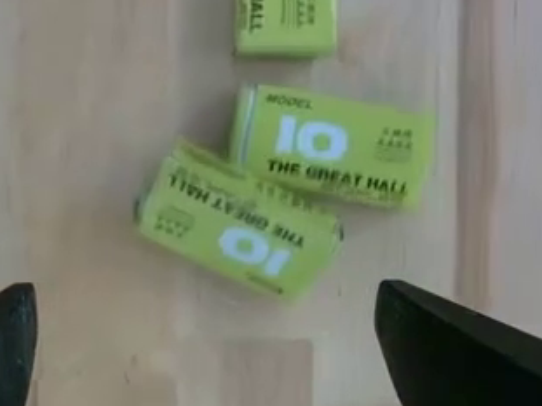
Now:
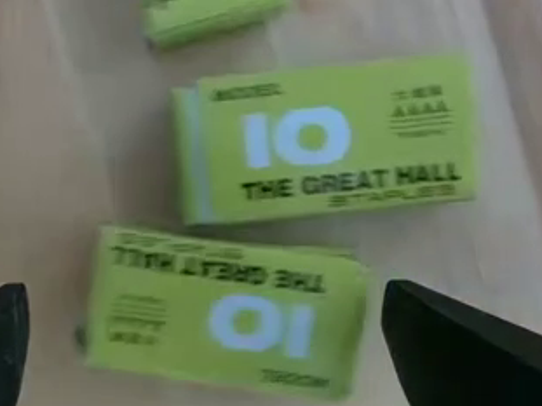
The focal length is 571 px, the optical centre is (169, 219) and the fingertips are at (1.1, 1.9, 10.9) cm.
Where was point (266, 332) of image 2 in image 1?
[255, 255]
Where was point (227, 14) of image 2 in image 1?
[291, 48]
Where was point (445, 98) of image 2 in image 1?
[412, 140]
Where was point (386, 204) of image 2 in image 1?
[355, 198]
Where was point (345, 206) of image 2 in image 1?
[330, 191]
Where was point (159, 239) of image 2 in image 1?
[202, 179]
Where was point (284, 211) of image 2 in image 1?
[291, 183]
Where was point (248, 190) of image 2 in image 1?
[271, 164]
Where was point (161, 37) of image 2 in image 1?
[243, 50]
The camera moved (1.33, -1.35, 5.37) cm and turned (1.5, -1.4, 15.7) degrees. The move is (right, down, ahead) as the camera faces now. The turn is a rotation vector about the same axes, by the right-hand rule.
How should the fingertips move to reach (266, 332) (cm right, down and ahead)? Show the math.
In image 1: (255, 255)
Lens distortion: small
Without the rotation = (255, 255) rotated by (-1.5, 1.4, -15.7) degrees = (278, 243)
Parallax in y = 243 - 332 = -89 px
Pixels from centre = 243 - 219 = 24 px
Depth = (focal length * move down - pixels from centre * move ahead) / parallax = (571 * (-1.35) - 24 * 5.37) / (-89) = (-770.85 - 128.88) / (-89) = -899.73 / (-89) = 10.1 cm
Right of the camera = (x - centre x) * depth / focal length = (266 - 169) * 10.1 / 571 = 1.7 cm
Down from the camera = (y - centre y) * depth / focal length = (332 - 219) * 10.1 / 571 = 2.0 cm
Offset = (right, down, depth) - fingertips = (1.7, 2.0, 10.1) - (1.1, 1.9, 10.9) = (0.6, 0.1, -0.8) cm
Between the fingers? yes
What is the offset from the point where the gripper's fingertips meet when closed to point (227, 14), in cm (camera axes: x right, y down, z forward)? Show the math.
In image 1: (291, 48)
Lens distortion: small
Without the rotation = (291, 48) rotated by (-1.5, 1.4, -15.7) degrees = (256, 35)
Parallax in x = 256 - 227 = 29 px
Pixels from centre = 256 - 169 = 87 px
Depth = (focal length * move right - pixels from centre * move ahead) / parallax = (571 * 1.33 - 87 * 5.37) / 29 = (759.43 - 467.19) / 29 = 292.24 / 29 = 10.1 cm
Right of the camera = (x - centre x) * depth / focal length = (227 - 169) * 10.1 / 571 = 1.0 cm
Down from the camera = (y - centre y) * depth / focal length = (14 - 219) * 10.1 / 571 = -3.6 cm
Offset = (right, down, depth) - fingertips = (1.0, -3.6, 10.1) - (1.1, 1.9, 10.9) = (-0.1, -5.5, -0.8) cm
Between the fingers? no
